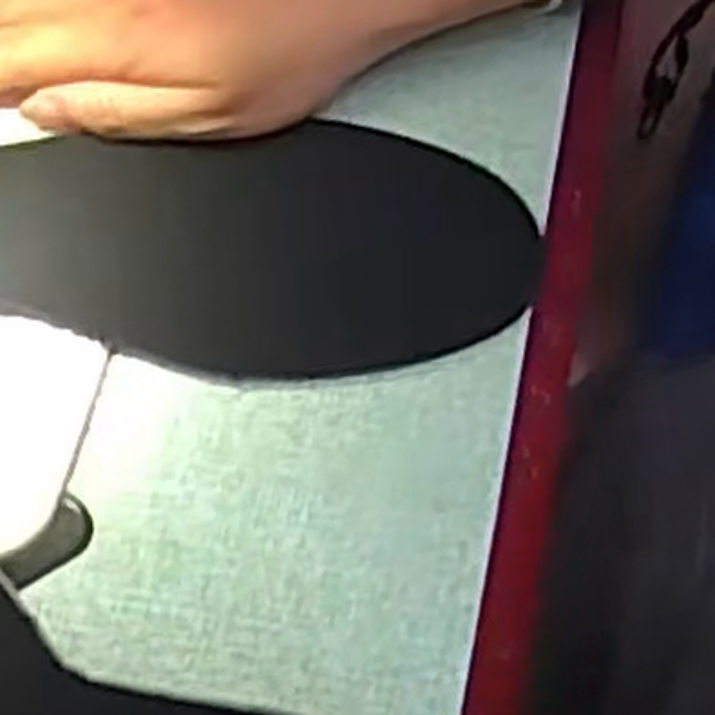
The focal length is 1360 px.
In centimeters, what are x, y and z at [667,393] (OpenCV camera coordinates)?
(12.7, 1.5, 56.2)

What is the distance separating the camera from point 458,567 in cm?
35.8

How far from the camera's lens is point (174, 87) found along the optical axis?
41.2 cm

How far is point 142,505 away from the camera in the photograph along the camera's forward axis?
369mm

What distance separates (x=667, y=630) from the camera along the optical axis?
502 mm

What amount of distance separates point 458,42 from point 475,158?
1.74 inches

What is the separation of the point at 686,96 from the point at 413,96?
0.526 metres

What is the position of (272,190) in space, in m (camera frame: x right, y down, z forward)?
(-0.027, -0.052, 0.426)

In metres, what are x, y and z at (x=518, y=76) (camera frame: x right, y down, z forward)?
(0.052, -0.090, 0.445)

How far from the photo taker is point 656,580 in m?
0.514

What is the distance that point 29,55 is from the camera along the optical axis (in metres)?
0.419

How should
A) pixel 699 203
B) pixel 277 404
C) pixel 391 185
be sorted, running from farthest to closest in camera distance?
1. pixel 699 203
2. pixel 391 185
3. pixel 277 404

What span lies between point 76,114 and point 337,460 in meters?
0.140

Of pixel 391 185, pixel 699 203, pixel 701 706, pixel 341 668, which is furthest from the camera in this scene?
pixel 699 203

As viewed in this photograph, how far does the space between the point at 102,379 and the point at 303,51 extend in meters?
0.115

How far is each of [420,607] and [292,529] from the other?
0.041 m

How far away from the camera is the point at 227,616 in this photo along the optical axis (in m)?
0.352

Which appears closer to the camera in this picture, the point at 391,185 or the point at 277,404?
the point at 277,404

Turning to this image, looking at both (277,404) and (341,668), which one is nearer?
(341,668)

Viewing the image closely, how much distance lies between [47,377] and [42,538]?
50mm

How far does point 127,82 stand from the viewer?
41.6 centimetres

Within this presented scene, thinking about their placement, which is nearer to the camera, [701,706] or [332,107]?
[332,107]

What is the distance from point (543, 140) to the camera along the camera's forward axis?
430 millimetres
